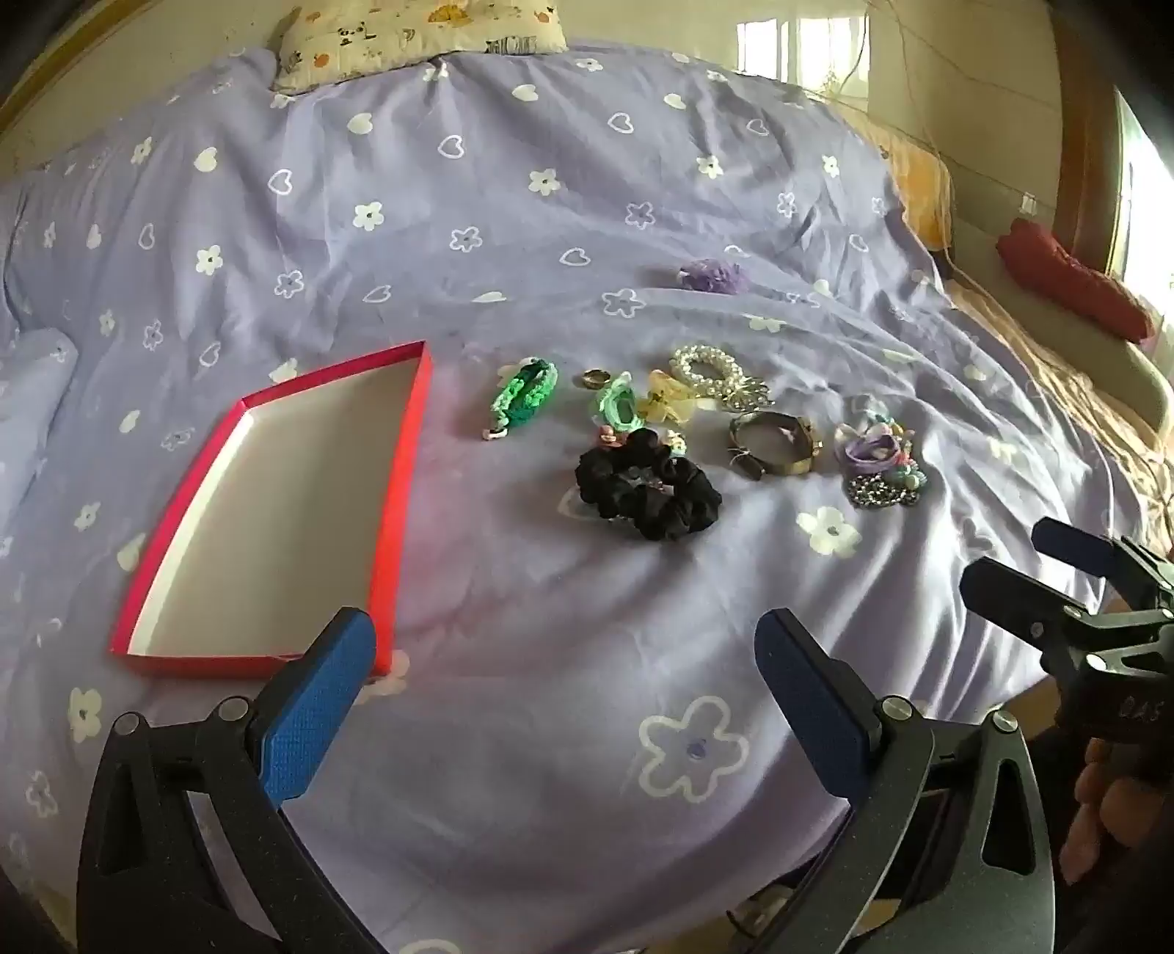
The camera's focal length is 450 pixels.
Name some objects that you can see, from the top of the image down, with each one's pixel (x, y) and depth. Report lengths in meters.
1. purple hair tie: [715, 276], 0.441 m
2. pearl bracelet: [732, 377], 0.330 m
3. green braided hair tie: [536, 379], 0.345 m
4. gold ring: [594, 379], 0.347 m
5. green braided hair tie: [616, 402], 0.310 m
6. brown bracelet: [800, 432], 0.270 m
7. purple hair tie: [865, 455], 0.256 m
8. black scrunchie: [693, 505], 0.222 m
9. red shallow box: [292, 513], 0.267 m

